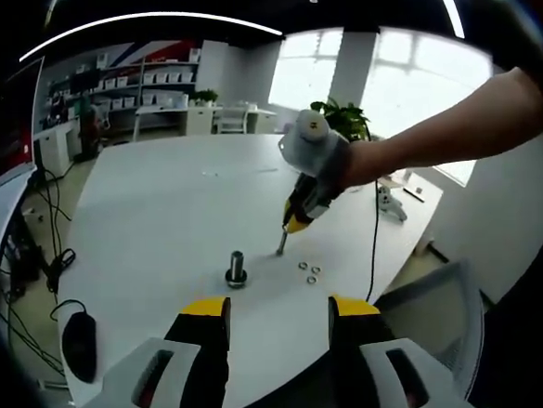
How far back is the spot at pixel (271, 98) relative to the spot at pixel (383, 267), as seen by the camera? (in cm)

Something like 365.0 cm.

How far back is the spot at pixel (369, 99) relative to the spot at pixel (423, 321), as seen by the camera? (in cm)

Something like 204.4 cm.

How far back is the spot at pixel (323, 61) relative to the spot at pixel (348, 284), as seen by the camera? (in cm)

Something like 244.5 cm.

